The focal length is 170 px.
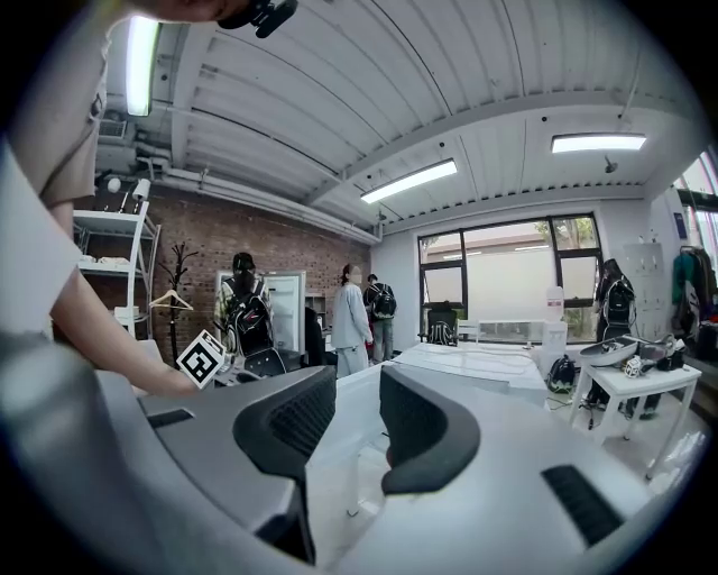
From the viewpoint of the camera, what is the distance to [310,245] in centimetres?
292.1

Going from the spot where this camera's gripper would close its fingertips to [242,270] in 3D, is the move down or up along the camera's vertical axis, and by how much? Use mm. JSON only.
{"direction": "up", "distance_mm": 173}

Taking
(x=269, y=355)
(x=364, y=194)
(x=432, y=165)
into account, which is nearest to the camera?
(x=269, y=355)

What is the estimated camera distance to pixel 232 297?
1.09 meters

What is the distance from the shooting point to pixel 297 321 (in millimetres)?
1592

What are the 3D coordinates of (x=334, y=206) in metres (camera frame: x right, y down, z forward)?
(-0.473, -1.468, 2.972)

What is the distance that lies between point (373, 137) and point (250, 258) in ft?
5.71

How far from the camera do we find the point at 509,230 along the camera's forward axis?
8.046 ft

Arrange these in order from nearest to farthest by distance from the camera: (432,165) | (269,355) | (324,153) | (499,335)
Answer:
(269,355) → (432,165) → (324,153) → (499,335)

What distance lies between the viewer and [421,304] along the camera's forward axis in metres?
3.52

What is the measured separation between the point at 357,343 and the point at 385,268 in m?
2.70

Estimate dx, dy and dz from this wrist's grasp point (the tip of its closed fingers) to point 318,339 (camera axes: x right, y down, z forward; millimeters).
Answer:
(-450, 542, 1647)

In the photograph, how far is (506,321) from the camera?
8.052 feet

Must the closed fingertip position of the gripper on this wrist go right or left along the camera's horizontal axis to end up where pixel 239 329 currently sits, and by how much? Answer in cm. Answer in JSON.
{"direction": "left", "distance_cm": 86.1}

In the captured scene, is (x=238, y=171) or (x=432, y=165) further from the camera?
(x=238, y=171)

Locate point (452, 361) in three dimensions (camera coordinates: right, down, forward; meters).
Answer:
(0.296, 0.244, 0.476)

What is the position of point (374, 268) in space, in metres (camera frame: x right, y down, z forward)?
(0.345, -0.394, 4.176)

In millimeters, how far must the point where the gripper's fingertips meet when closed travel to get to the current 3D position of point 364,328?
1453

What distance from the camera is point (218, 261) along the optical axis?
5.920 ft

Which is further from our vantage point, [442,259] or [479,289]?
[442,259]

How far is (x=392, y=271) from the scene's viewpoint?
3.86 m

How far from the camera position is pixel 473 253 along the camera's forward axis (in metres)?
2.92

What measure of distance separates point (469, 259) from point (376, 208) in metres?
2.08

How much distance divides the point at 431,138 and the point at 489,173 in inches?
49.96

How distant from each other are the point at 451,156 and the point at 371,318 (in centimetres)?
267.6

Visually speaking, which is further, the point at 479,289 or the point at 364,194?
the point at 479,289

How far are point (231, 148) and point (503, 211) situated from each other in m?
4.18
